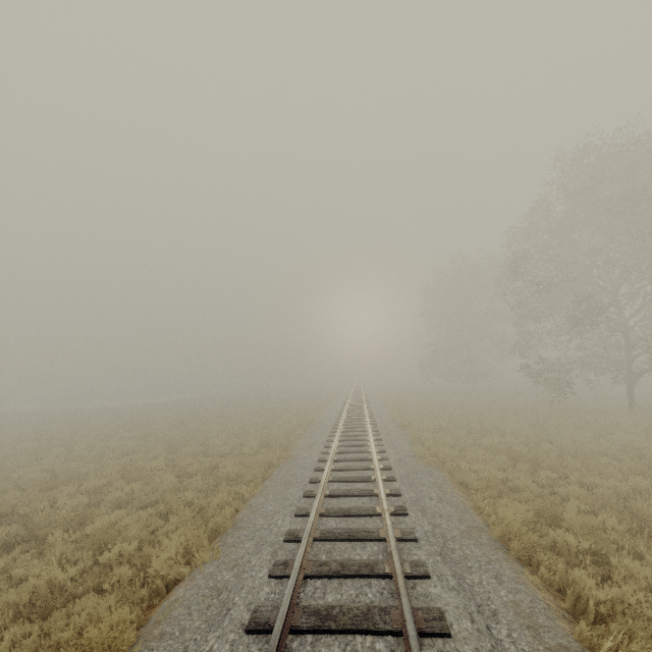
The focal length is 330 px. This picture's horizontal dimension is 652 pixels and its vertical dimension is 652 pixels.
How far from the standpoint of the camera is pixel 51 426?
86.6 ft

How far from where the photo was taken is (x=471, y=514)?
24.2 feet

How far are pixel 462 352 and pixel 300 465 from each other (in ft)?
102

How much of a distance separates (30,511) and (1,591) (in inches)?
145

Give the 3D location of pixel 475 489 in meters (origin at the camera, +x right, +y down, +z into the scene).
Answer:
(4.42, 4.84, 9.65)

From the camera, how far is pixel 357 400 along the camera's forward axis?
32.7 m

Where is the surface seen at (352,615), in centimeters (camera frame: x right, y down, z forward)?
(35, 372, 418)

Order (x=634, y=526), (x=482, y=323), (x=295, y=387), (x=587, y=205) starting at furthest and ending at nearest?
(x=295, y=387) → (x=482, y=323) → (x=587, y=205) → (x=634, y=526)

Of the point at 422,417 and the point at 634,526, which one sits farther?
the point at 422,417

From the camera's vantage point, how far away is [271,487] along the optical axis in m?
9.70

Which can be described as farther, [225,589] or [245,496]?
[245,496]

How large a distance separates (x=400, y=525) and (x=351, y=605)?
8.49 feet

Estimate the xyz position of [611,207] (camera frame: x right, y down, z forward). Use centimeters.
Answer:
(1728, -718, 1972)

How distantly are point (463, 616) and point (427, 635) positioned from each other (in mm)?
637

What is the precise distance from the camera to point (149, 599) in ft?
18.5

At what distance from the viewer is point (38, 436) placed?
68.0 ft

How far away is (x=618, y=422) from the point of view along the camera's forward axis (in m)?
17.7

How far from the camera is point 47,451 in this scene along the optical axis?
16.6m

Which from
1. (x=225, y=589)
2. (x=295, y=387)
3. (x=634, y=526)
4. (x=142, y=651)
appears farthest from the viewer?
(x=295, y=387)

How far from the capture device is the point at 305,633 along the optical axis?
13.1 ft

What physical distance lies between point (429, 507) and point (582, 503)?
12.3ft

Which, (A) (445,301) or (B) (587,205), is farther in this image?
(A) (445,301)
